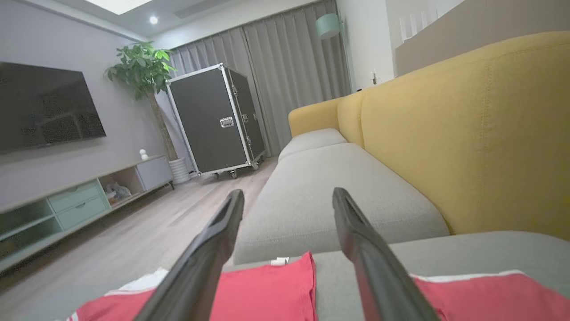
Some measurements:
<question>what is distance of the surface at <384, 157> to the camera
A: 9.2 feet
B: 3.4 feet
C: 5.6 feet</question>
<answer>B</answer>
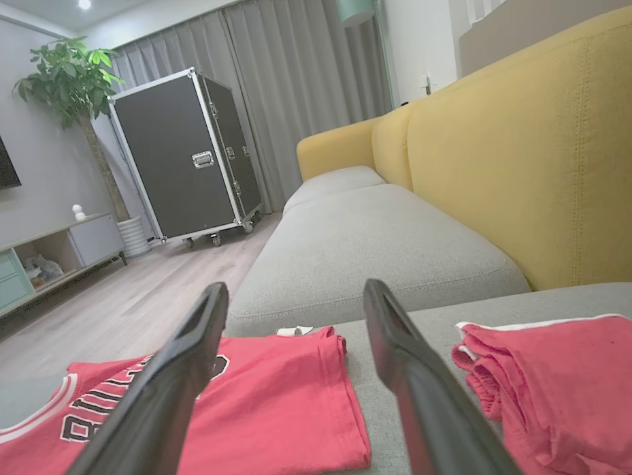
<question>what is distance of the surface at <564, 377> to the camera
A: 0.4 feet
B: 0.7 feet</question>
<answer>B</answer>
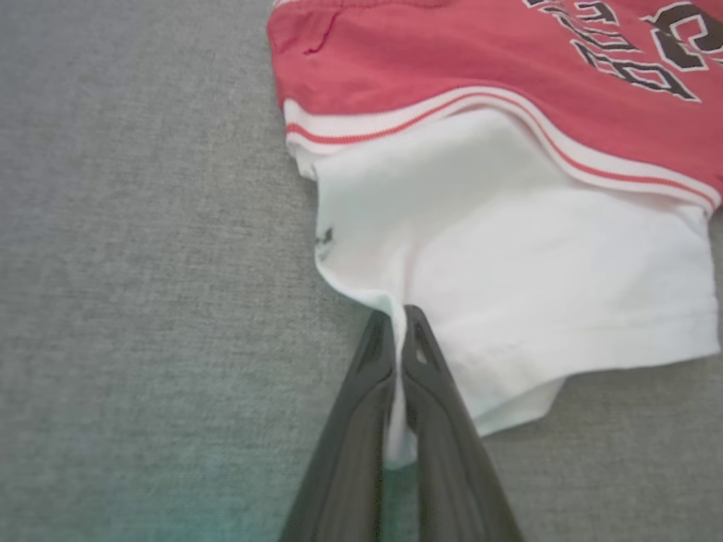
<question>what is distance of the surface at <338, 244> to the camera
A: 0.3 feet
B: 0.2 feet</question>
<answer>A</answer>
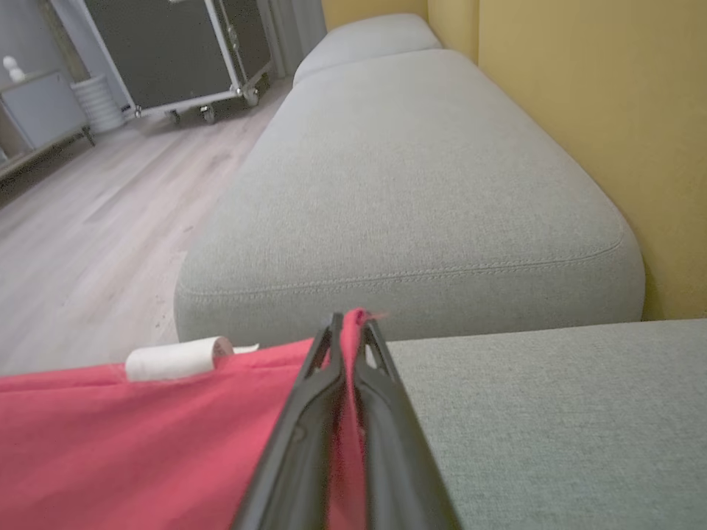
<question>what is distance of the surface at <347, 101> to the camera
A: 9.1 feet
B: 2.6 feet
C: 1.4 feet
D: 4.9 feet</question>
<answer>B</answer>
